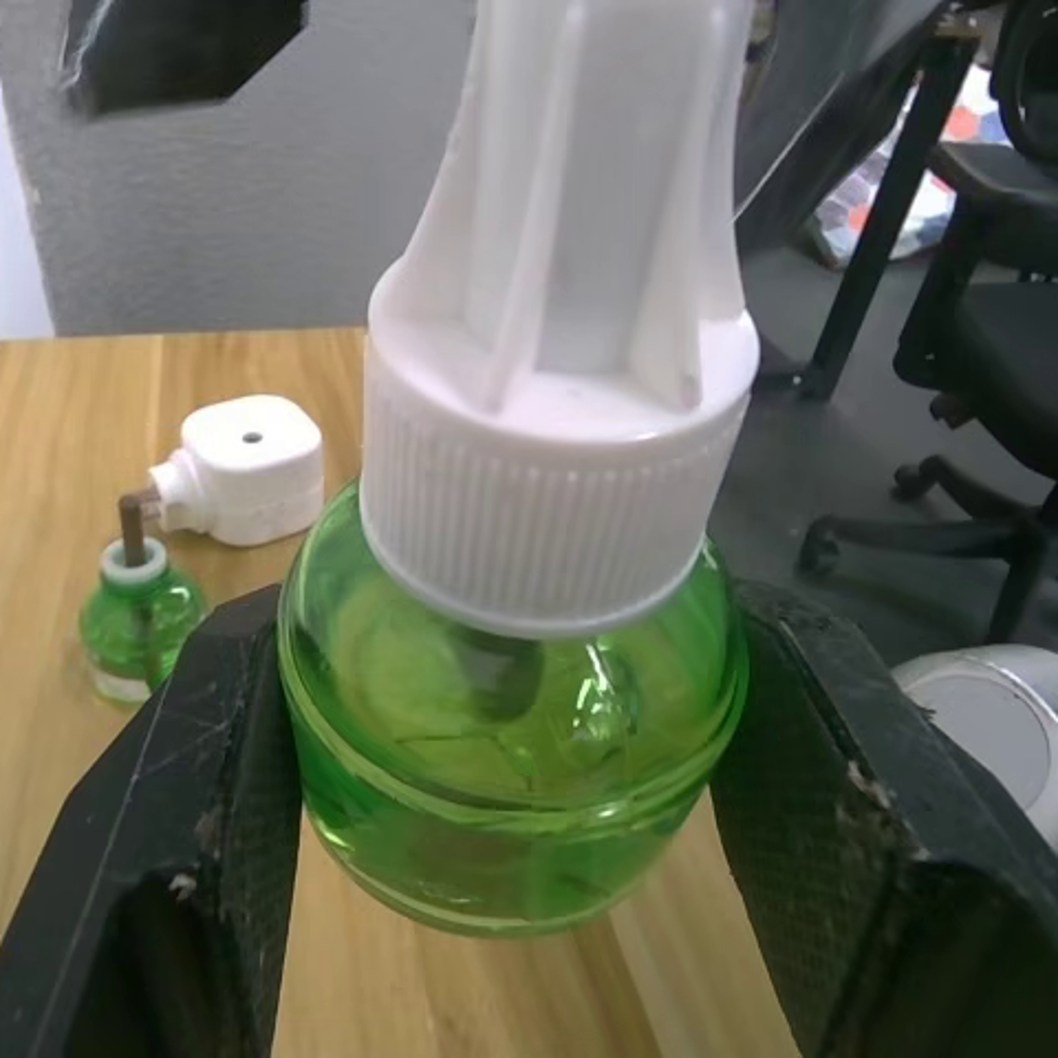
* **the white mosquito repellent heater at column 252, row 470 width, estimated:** 6.9 cm.
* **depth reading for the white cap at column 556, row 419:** 5.5 cm.
